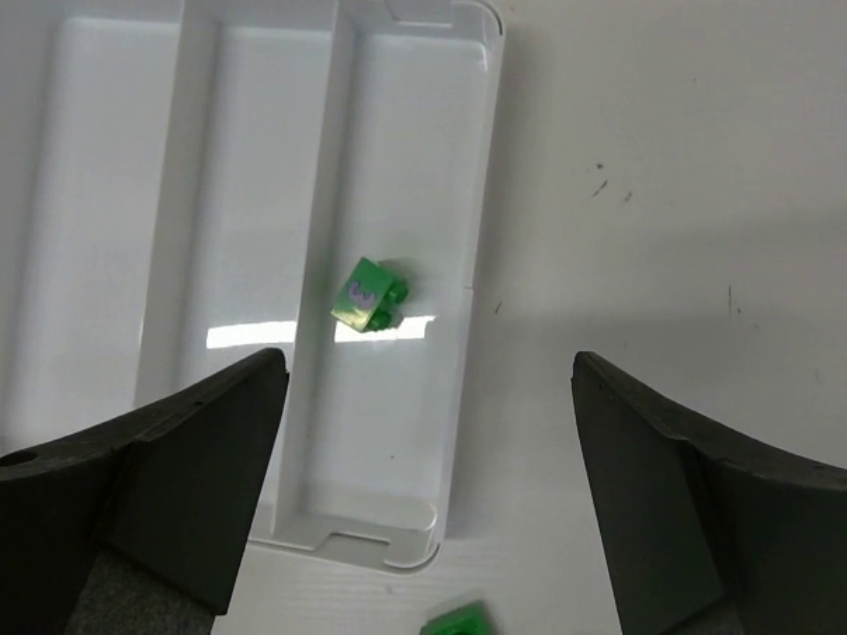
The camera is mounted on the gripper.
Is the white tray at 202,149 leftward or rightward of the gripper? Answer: Left, that's it.
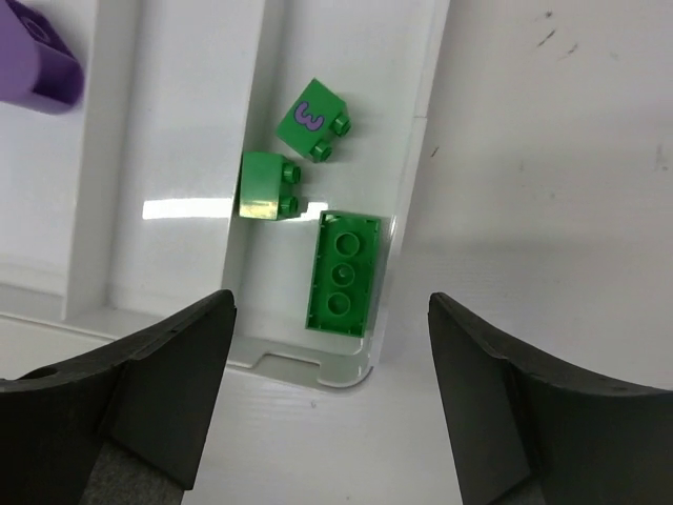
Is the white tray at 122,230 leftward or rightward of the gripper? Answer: Left, that's it.
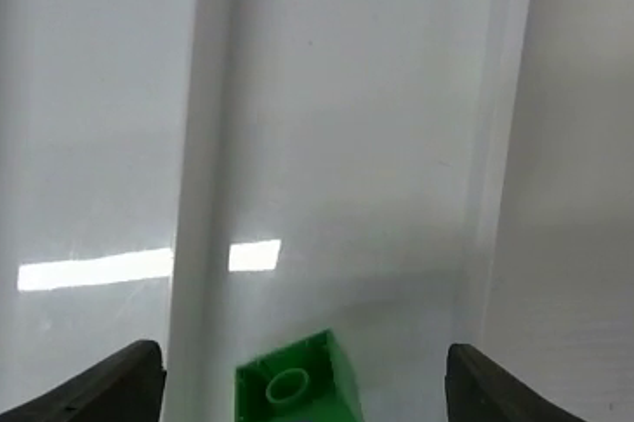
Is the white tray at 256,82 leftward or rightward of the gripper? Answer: Left, that's it.
